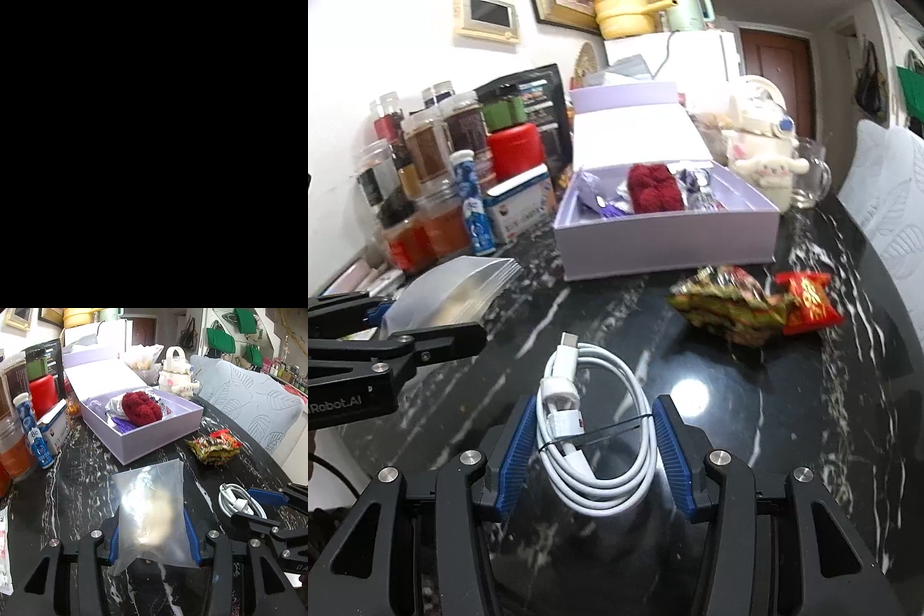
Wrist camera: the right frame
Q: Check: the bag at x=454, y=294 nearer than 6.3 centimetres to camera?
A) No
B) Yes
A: A)
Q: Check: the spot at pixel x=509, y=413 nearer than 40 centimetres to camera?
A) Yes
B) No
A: A)
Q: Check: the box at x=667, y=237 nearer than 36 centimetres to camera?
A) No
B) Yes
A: B)
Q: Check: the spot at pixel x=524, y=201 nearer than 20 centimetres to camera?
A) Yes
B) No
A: B)
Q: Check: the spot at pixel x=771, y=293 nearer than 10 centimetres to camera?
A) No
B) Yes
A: A)
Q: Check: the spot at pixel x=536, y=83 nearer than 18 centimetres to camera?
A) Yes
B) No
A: B)
